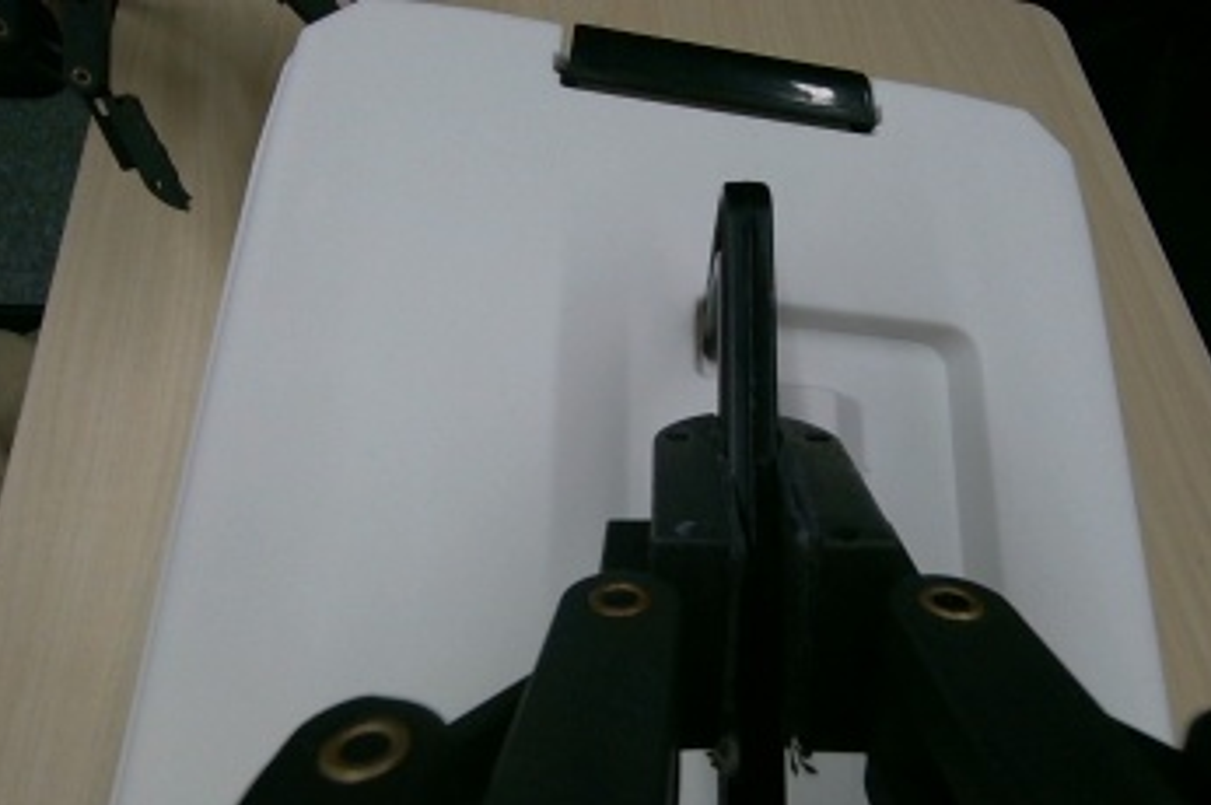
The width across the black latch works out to 1.2 cm.
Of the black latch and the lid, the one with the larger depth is the black latch.
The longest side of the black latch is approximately 6.5 cm.
